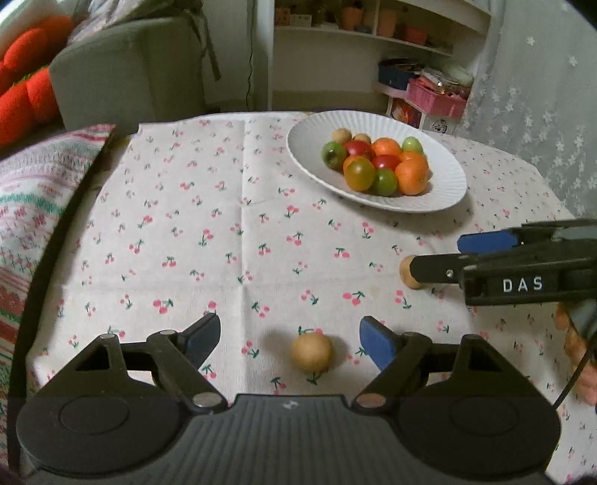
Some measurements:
Along the viewing direction, how far away is the grey sofa at x=130, y=71? Report lengths in cm. Roughly is fine. Number only.
30

Find which of the white ribbed plate at x=440, y=182 and the small tan round fruit at x=311, y=352 lies farther from the camera.
white ribbed plate

camera to point x=211, y=209 distance pls
Report lengths in cm. Roughly is fine. Number only.
27

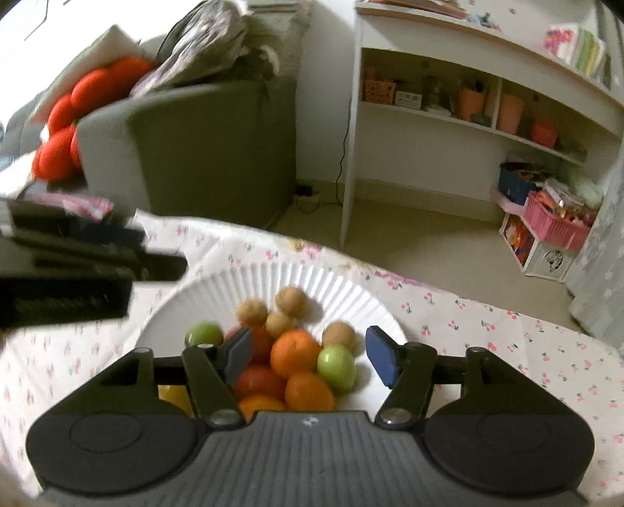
Along the viewing direction, how far away is point x=270, y=100? Report lengths in cm. Roughly is fine. Number only.
69

Find which of point x=397, y=209 and the white paper plate at x=218, y=289 lies farther from the camera.
point x=397, y=209

camera to point x=491, y=256 distance pls
Report lengths in cm. Roughly is fine. Number only.
96

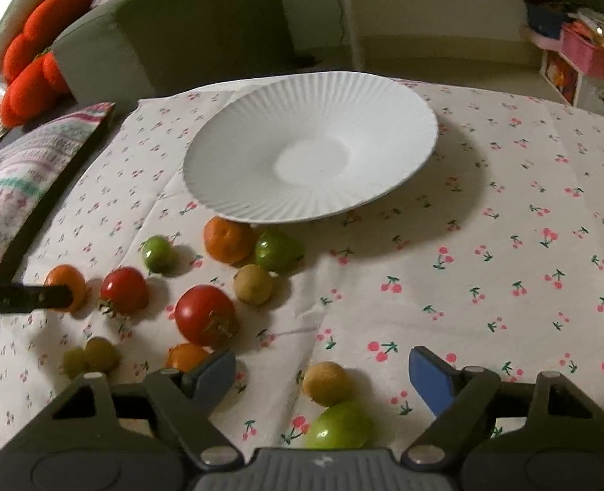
Along the viewing direction, how far away is the green tomato at x=339, y=426? Report lengths in cm. Roughly is fine. Number only.
15

Find which of the small brown fruit at x=326, y=383 and the empty white plate at x=240, y=148 lies farther from the camera.
empty white plate

camera to point x=167, y=178 distance pls
Report lengths in cm. Roughly is fine. Number only.
35

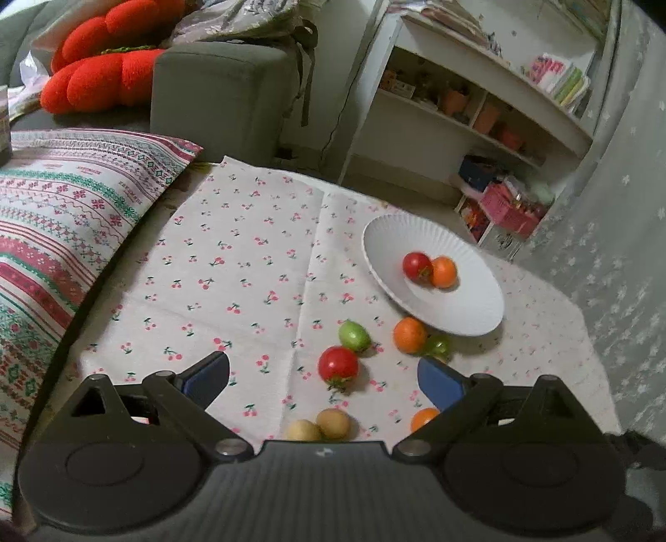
Along the viewing direction, how far away is the striped patterned cushion at x=63, y=234? Report lengths in cm. Roughly is fine. Number only.
21

Find which of point x=287, y=24 and point x=410, y=79 lies farther from the camera.
point x=410, y=79

camera to point x=229, y=153 distance pls
Report lengths in cm. Roughly is fine. Number only.
47

